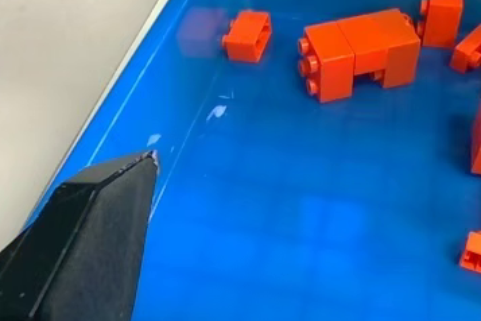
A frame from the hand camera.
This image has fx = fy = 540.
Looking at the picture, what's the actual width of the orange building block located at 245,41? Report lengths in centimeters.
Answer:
2.1 centimeters.
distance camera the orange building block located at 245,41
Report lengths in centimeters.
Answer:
29.8 centimeters.
